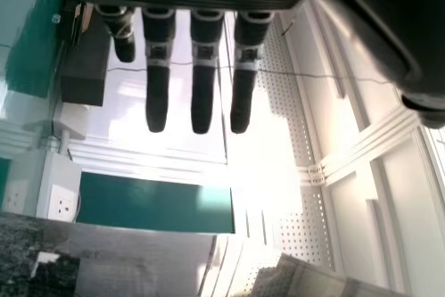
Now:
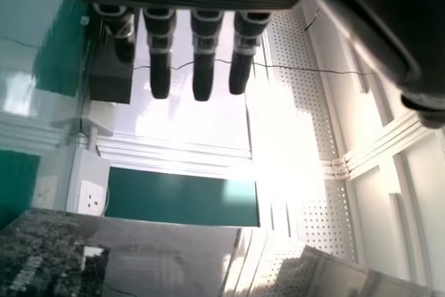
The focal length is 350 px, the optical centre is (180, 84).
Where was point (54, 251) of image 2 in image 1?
[5, 255]
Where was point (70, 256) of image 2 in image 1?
[22, 262]
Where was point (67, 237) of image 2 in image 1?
[22, 242]
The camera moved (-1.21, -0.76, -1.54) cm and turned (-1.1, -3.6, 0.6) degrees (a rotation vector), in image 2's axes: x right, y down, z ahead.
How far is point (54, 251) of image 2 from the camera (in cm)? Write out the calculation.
Match in image 1: (5, 255)
Lens distortion: too large to triangulate
Depth ≈ 20.2 cm
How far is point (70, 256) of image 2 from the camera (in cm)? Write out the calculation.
Match in image 1: (22, 262)
Lens distortion: too large to triangulate
Depth ≈ 19.1 cm
